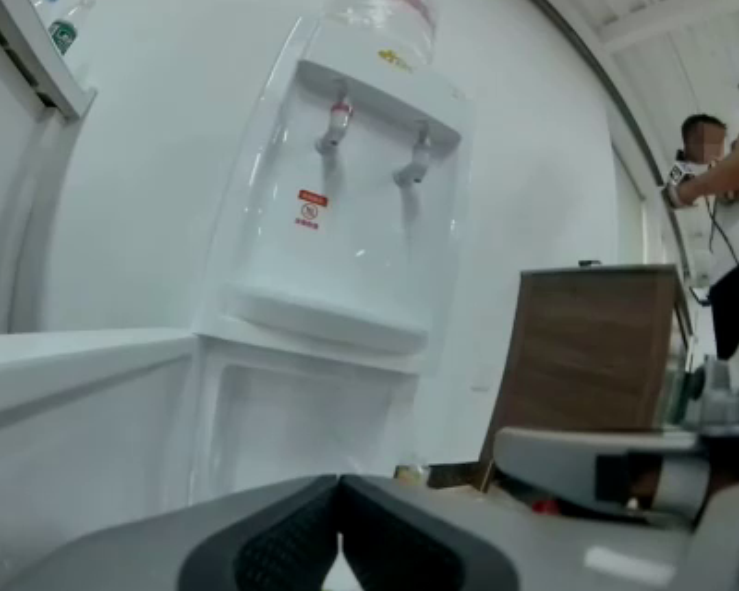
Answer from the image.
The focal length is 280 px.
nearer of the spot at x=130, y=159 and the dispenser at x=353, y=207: The dispenser at x=353, y=207.
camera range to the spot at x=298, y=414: 31.3 centimetres.
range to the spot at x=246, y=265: 27.2 centimetres.
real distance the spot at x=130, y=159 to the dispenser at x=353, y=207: 47.1 centimetres.
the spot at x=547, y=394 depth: 69.7 centimetres.
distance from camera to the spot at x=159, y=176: 43.7 centimetres.
